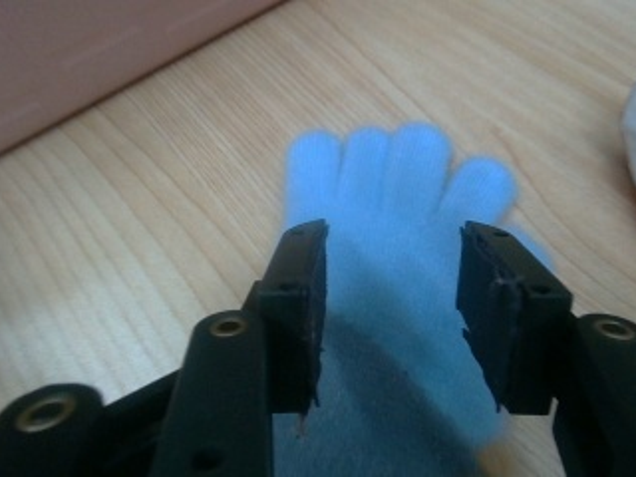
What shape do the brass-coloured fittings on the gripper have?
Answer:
They are round, like small rings.
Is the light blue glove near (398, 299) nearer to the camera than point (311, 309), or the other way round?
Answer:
The closer one is point (311, 309).
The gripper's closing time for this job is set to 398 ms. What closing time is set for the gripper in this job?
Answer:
The gripper's closing time is set to 398 ms.
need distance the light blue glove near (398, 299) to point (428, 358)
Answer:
roughly 1.5 centimetres
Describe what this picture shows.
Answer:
A black two-jawed gripper is poised over a light blue knitted glove on a pale wood-grain surface, with part of a pinkish object at the top left.
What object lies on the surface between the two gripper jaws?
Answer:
A light blue glove
